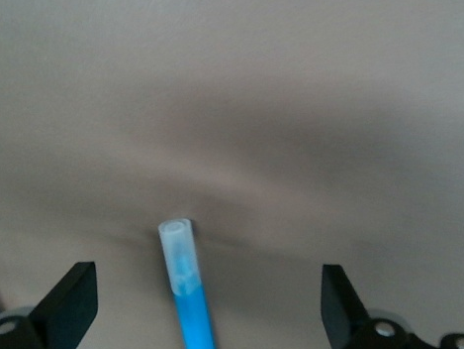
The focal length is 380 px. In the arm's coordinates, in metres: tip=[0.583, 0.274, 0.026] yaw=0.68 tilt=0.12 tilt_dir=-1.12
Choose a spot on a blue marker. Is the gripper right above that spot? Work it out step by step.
Blue marker: at (175, 232)
Spot straight below the gripper: (218, 238)
Offset right in the image ≈ -0.021 m
Offset up in the image ≈ 0.006 m
Image right, in the arm's axes = (cos(yaw), sin(yaw)) = (cos(0.68), sin(0.68)) = (0.778, 0.629)
Image up, in the arm's axes = (-sin(yaw), cos(yaw)) = (-0.629, 0.778)
Move = offset right × image right + offset up × image up = -0.021 × (0.778, 0.629) + 0.006 × (-0.629, 0.778) = (-0.020, -0.009) m
Goal = tip + move = (0.583, 0.274) + (-0.020, -0.009) = (0.563, 0.265) m
Length of the move = √((-0.020)² + (-0.009)²) = 0.022 m
Lined up (within 0.02 m)? 0.022 ≥ 0.02, so no
